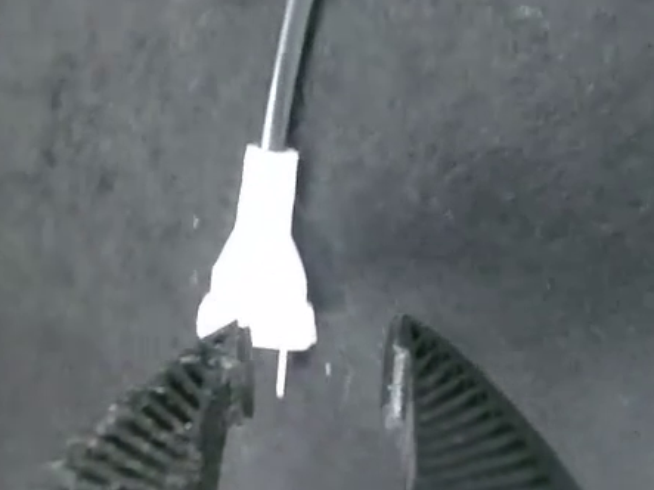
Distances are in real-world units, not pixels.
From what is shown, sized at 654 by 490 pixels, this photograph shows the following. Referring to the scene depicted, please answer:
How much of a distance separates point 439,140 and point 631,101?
0.115 ft

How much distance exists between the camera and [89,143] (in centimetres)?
13.0

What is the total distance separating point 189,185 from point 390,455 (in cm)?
8.1

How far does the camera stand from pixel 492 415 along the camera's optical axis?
0.103 meters

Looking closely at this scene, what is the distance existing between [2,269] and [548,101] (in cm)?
11.6

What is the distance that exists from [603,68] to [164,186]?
85 millimetres

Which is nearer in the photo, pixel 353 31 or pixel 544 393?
pixel 353 31

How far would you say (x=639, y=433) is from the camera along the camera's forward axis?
0.517 feet

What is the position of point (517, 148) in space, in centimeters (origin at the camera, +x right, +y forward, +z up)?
(3.6, 12.9, 1.8)

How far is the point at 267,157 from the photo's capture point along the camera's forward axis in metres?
0.128

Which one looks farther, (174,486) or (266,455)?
(266,455)

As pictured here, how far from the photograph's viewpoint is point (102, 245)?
0.139 m

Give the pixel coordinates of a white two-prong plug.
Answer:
[260, 273]

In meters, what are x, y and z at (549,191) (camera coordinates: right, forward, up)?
(0.043, 0.133, 0.010)

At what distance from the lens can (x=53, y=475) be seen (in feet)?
0.289

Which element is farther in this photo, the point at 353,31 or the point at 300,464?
the point at 300,464

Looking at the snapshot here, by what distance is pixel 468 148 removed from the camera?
5.10 inches

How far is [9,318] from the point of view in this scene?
0.147 meters
